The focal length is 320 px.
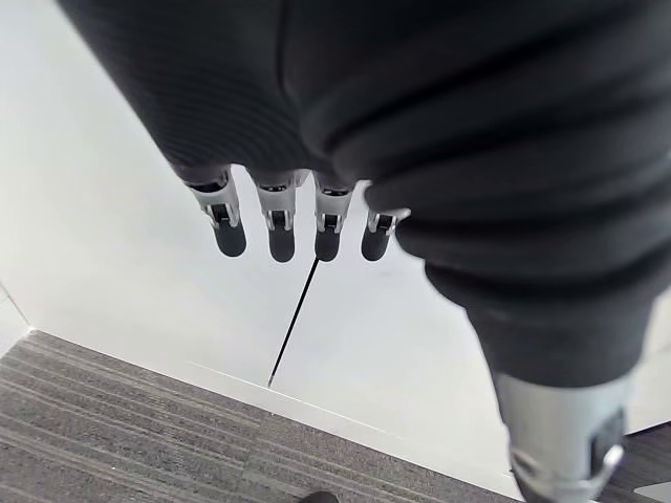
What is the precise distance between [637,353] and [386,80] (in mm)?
80

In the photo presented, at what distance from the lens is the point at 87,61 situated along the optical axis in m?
0.22

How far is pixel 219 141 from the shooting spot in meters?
0.08

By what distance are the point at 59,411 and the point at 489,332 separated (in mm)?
676

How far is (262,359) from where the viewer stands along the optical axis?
0.50 metres

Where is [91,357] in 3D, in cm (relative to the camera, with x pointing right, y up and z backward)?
(-44.0, -17.0, -55.1)

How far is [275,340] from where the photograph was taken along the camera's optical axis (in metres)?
0.45

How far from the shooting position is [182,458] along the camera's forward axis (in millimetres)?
515

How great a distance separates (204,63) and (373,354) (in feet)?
1.33

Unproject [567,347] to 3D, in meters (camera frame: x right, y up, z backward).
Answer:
(0.046, -0.018, -0.066)

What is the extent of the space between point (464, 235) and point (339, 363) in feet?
1.39

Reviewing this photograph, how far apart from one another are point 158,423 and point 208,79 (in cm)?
62.8

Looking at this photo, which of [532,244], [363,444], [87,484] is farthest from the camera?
[363,444]

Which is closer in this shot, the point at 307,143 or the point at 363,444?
the point at 307,143

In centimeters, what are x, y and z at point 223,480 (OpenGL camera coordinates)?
(-19.9, -35.9, -51.9)

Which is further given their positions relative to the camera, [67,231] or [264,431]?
[264,431]

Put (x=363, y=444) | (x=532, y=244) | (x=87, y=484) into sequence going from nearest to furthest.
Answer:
(x=532, y=244), (x=87, y=484), (x=363, y=444)

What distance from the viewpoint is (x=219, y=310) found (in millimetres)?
427

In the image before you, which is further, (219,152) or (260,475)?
(260,475)

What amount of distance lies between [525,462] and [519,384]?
37mm

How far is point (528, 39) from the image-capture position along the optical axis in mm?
42

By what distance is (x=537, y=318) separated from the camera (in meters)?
0.06

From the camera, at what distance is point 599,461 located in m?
0.09
